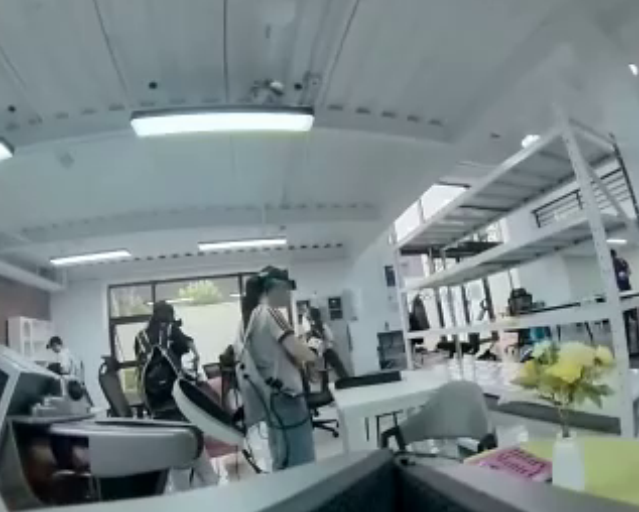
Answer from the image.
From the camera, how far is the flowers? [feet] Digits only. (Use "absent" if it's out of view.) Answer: 1.3
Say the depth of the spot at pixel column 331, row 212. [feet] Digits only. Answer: 14.4
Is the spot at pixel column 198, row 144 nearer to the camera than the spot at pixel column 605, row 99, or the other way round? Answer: spot at pixel column 605, row 99
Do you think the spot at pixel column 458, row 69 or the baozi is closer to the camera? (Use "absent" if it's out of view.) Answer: absent
